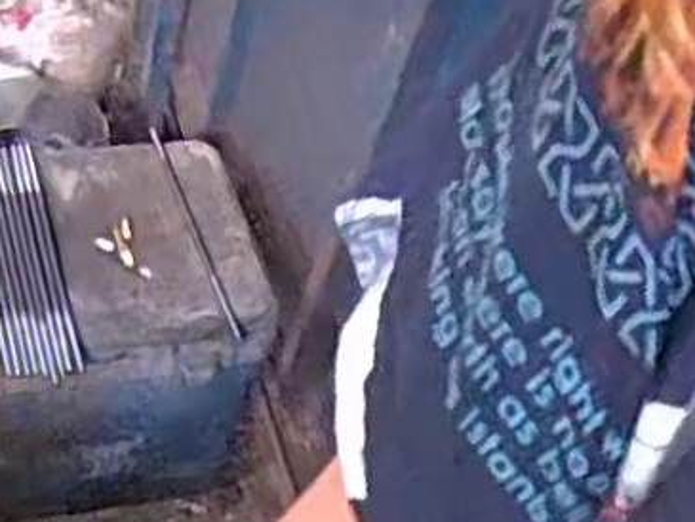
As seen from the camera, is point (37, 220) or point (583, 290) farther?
point (37, 220)

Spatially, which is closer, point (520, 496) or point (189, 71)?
point (520, 496)

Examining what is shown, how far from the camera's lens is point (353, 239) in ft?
1.12

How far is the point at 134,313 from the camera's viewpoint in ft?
4.12

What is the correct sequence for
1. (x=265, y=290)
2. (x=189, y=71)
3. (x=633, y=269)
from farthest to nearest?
1. (x=189, y=71)
2. (x=265, y=290)
3. (x=633, y=269)

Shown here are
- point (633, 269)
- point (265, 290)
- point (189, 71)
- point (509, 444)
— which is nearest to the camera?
point (633, 269)

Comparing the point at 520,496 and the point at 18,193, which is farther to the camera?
the point at 18,193

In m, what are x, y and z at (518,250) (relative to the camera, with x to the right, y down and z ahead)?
(0.038, -0.002, 0.271)

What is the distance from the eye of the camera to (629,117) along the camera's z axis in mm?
257

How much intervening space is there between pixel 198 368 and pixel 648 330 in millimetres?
1054

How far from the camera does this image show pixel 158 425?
1.41 m

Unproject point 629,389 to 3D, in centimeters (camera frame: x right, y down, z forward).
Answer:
(6.2, 2.9, 27.3)

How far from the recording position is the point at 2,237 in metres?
1.30

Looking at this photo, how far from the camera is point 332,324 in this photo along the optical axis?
1.46 metres

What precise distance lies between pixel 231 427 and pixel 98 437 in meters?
0.19

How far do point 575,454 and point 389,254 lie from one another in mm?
81

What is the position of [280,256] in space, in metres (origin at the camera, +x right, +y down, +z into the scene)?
(-0.084, -0.006, 1.432)

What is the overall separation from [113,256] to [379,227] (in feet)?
3.32

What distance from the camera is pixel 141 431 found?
4.603 feet

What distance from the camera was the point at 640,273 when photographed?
0.846 ft

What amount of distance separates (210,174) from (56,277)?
0.871 feet

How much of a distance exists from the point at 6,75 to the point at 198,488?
712 millimetres

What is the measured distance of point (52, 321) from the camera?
1.22 m
